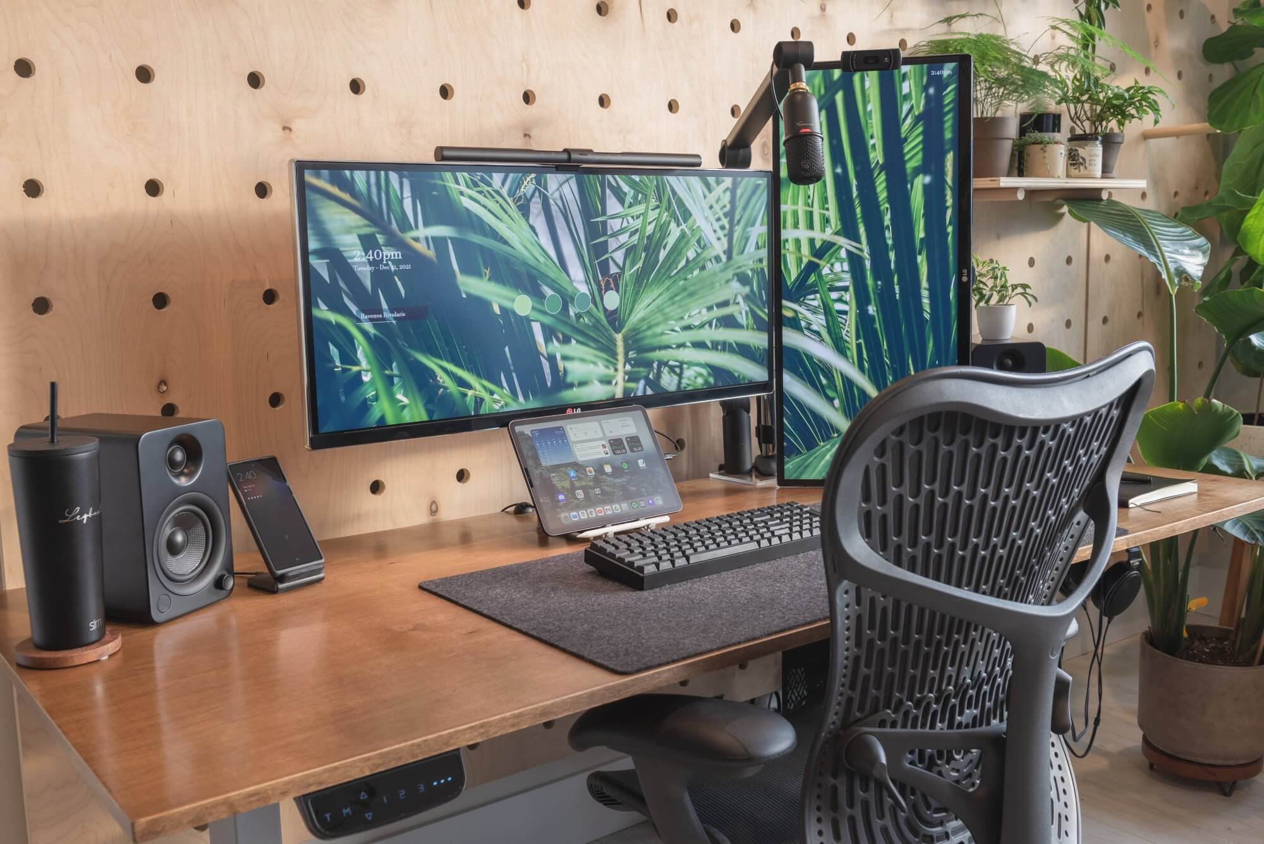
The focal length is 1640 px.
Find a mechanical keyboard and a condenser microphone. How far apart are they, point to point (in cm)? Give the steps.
Mechanical keyboard: at (705, 545), depth: about 200.8 cm
Condenser microphone: at (801, 131), depth: about 210.1 cm
Offset across the image: about 53.7 cm
Depth offset = 210.1 - 200.8 = 9.3 cm
Straight-line distance = sqrt(offset across the image^2 + depth offset^2) = sqrt(53.7^2 + 9.3^2) = 54.5 cm
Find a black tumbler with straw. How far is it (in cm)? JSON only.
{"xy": [59, 536], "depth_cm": 170.1}
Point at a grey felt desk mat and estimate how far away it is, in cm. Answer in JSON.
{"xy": [642, 616], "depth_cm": 182.1}
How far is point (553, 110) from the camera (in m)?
2.427
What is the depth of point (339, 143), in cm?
222.1
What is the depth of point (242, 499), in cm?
197.5
